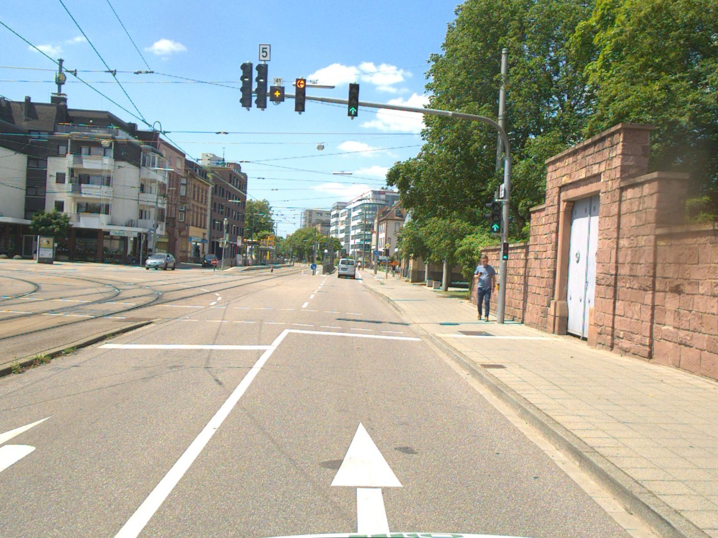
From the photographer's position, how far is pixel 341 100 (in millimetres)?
19124

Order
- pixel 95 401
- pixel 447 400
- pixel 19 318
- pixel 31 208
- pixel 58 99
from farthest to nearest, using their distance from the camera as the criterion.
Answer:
pixel 58 99, pixel 31 208, pixel 19 318, pixel 447 400, pixel 95 401

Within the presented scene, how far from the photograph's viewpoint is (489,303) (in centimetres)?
2039

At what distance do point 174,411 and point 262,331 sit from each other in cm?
722

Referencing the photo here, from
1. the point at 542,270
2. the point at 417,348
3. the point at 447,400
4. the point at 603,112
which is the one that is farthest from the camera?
the point at 603,112

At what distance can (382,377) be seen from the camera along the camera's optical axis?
9.49m

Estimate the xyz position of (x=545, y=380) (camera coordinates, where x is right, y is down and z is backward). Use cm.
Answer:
(228, 131, -887)

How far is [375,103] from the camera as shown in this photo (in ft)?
62.9

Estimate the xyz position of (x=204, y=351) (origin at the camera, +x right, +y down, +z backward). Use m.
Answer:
(-2.40, 1.22, -11.26)

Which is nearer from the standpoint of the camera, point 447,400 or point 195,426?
point 195,426

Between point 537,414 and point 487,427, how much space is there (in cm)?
62

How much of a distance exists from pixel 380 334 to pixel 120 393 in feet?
26.5

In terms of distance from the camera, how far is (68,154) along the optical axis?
73723 mm

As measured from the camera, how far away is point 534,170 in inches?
1042

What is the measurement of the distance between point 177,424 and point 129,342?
20.5ft

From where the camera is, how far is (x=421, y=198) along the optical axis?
3418cm

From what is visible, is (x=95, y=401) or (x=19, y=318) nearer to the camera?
(x=95, y=401)

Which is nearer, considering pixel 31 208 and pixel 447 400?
pixel 447 400

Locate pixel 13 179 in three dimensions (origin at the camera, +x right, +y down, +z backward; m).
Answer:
(-34.10, -8.48, -71.87)

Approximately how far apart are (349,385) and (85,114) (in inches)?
3029

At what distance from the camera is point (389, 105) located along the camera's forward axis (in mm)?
19233

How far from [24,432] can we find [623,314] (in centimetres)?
979

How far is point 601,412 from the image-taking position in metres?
6.97
